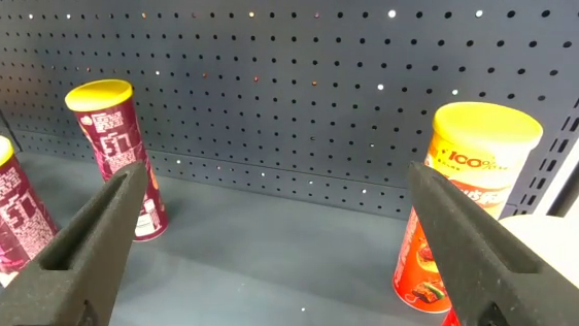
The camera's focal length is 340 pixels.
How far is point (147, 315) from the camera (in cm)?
37.0
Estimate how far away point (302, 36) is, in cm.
37.3
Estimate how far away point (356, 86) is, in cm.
38.5
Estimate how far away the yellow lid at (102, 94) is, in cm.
33.5
